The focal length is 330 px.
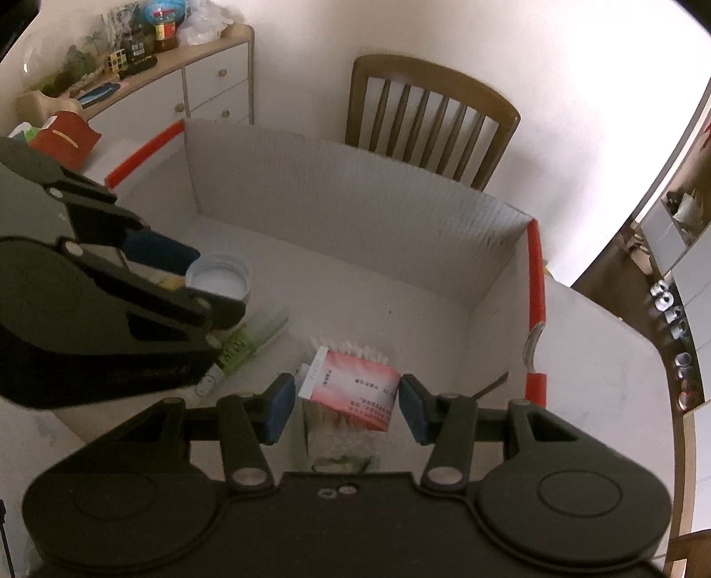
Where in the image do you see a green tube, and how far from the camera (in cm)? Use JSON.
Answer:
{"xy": [249, 343], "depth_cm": 21.6}

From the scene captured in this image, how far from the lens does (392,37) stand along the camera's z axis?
64.7 cm

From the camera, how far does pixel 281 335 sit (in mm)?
239

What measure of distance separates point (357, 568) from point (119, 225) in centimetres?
16.2

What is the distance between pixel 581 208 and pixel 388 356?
970mm

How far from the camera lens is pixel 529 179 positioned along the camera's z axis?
83.0 centimetres

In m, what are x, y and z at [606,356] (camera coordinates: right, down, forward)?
(0.273, 0.055, 0.267)

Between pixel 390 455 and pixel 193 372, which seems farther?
pixel 390 455

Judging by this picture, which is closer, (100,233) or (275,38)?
(100,233)

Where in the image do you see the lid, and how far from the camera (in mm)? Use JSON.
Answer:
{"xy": [218, 278], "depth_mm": 184}

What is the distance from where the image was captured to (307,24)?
0.67 metres

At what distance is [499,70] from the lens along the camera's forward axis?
0.62 metres

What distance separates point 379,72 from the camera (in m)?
0.70

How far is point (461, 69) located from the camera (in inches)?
26.00

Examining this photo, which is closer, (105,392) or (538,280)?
(105,392)

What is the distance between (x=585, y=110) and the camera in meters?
0.59

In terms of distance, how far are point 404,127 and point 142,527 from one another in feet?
3.23

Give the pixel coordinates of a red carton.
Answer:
(67,135)

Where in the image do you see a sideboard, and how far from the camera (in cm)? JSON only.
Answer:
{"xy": [213, 84], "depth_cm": 69.1}

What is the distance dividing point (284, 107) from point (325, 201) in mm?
891

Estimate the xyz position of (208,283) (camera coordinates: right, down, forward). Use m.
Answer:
(-0.080, -0.011, 0.179)
